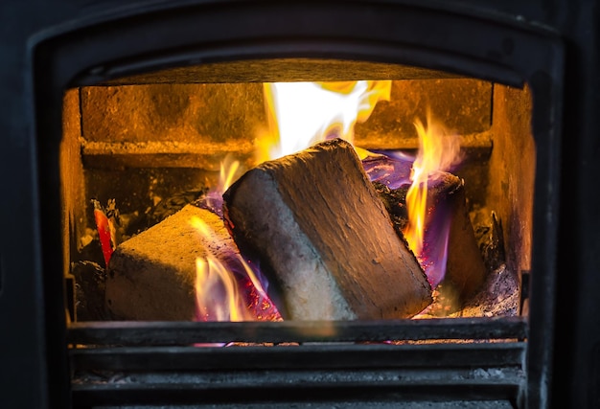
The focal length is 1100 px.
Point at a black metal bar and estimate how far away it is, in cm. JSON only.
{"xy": [300, 357], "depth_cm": 79.8}
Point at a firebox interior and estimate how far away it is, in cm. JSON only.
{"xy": [225, 121], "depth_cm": 105.7}
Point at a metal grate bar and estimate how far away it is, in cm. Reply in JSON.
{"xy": [293, 332], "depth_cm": 79.3}
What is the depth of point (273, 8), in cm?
75.4
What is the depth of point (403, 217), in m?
0.978
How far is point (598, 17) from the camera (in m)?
0.761
